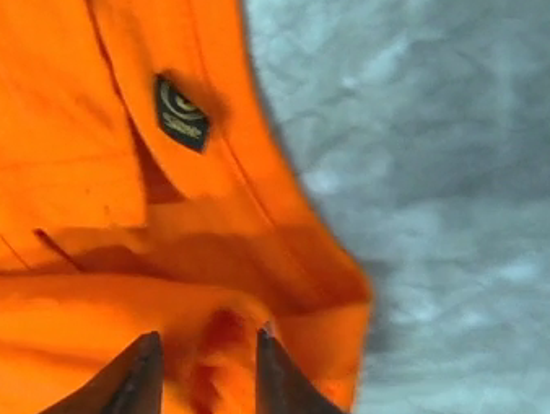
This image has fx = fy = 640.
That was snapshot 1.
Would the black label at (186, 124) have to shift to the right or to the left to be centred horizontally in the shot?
Right.
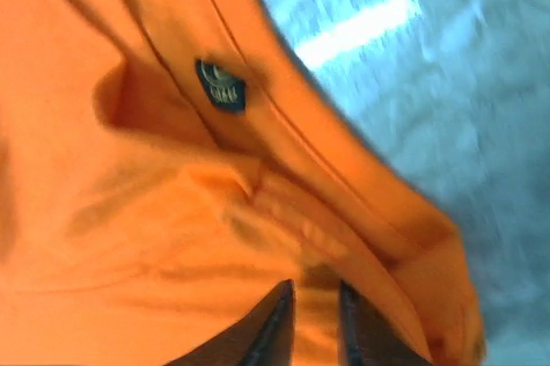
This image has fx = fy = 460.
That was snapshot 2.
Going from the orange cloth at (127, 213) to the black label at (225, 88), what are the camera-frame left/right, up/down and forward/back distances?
Right: 4.4 centimeters, up: 3.3 centimeters, back: 3.7 centimeters.
